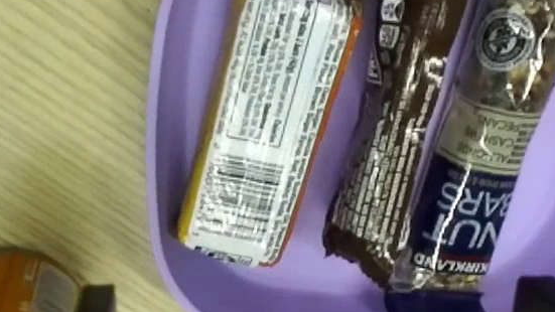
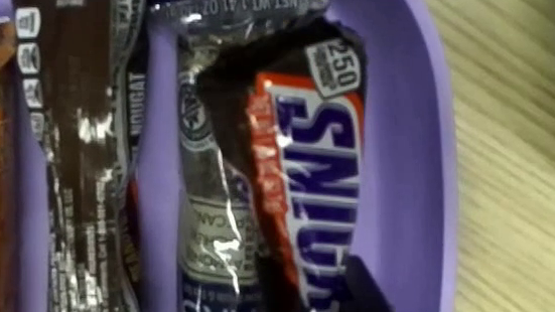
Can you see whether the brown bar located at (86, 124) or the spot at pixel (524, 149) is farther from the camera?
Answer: The spot at pixel (524, 149).
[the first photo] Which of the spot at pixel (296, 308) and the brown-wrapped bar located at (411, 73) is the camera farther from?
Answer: The spot at pixel (296, 308).
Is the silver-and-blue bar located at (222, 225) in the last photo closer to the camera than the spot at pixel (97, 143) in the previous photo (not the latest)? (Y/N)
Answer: Y.
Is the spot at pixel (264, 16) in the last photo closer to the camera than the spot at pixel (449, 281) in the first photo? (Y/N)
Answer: Y.
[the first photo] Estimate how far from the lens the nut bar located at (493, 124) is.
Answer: 27 cm.
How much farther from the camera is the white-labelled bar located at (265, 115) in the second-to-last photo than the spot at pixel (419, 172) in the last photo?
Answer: 5 cm.
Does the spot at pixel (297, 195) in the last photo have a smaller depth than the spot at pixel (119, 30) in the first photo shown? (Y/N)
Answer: Y.
